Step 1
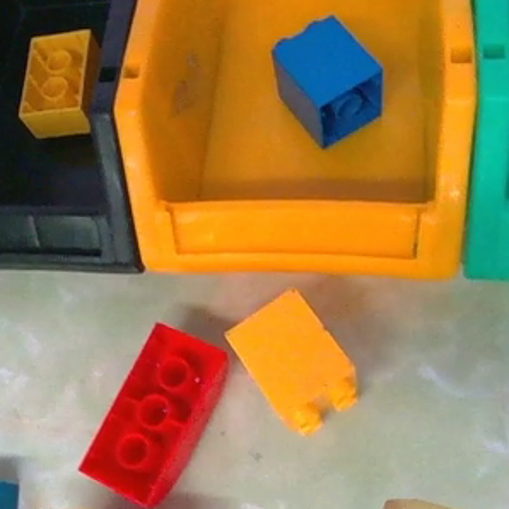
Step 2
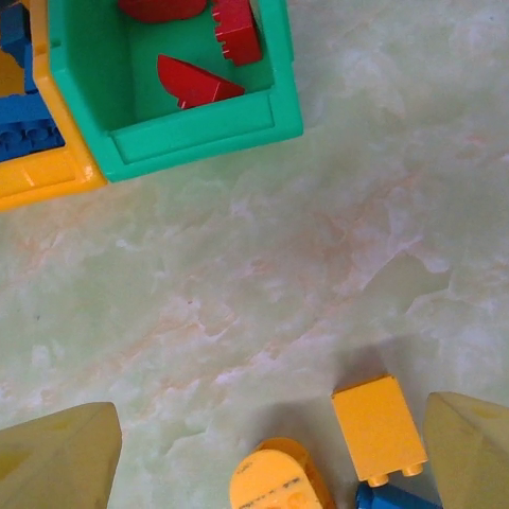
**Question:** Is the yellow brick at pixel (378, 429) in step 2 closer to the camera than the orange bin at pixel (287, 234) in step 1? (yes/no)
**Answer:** yes

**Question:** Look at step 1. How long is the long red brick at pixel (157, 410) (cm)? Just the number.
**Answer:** 6.4

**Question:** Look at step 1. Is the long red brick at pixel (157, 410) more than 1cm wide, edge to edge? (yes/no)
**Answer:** yes

